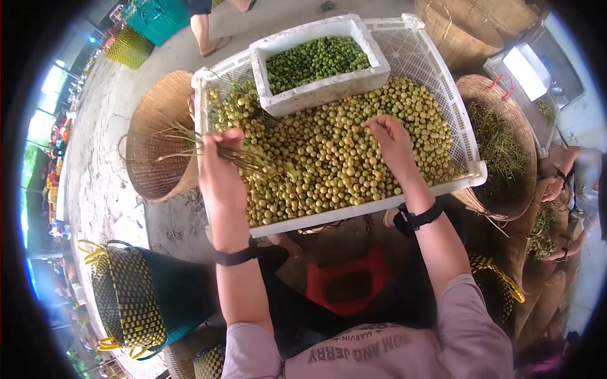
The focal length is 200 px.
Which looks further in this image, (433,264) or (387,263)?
(387,263)

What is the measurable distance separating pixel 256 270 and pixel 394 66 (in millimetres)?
642

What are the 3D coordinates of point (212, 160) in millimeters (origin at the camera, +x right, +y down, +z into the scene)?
(-145, -50, 232)

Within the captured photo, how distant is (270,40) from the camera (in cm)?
38.7

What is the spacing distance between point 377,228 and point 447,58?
1109 millimetres

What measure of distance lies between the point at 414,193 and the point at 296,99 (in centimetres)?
32.7

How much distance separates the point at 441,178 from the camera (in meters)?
0.454

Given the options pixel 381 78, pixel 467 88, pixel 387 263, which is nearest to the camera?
pixel 381 78

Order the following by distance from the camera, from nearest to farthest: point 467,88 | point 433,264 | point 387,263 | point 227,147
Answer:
point 227,147
point 433,264
point 467,88
point 387,263

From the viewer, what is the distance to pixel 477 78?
1.614ft

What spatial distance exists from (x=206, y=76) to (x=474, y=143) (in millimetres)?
888

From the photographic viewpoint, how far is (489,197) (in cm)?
55.8

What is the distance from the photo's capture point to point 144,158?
0.751 m

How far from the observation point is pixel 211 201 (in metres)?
0.235

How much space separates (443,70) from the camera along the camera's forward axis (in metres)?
0.403

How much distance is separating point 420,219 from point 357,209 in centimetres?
16.7

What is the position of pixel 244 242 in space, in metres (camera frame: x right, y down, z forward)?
(-0.113, 0.069, 0.273)

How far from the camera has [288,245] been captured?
0.879 metres

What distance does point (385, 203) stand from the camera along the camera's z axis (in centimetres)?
44.1

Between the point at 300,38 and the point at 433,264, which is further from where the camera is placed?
the point at 300,38

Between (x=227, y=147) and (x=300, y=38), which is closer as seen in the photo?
(x=227, y=147)

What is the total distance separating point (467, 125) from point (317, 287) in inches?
30.64

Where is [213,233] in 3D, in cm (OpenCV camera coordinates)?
(-15.3, 5.2, 25.0)
